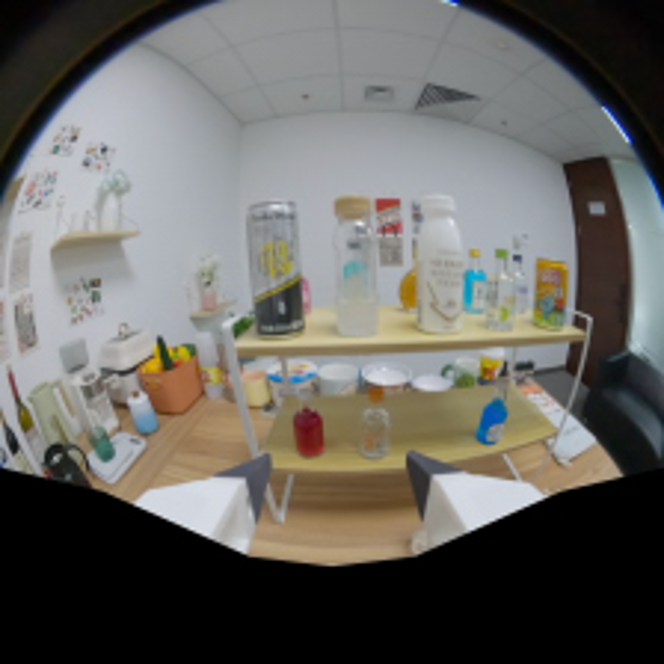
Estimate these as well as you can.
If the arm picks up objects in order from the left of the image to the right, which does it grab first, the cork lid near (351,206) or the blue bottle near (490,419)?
the cork lid
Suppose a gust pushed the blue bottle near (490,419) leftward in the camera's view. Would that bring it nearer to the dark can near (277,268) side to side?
yes
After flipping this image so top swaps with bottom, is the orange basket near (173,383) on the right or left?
left
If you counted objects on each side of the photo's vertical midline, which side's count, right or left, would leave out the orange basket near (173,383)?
right
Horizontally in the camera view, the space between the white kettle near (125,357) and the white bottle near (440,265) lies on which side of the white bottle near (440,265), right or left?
left
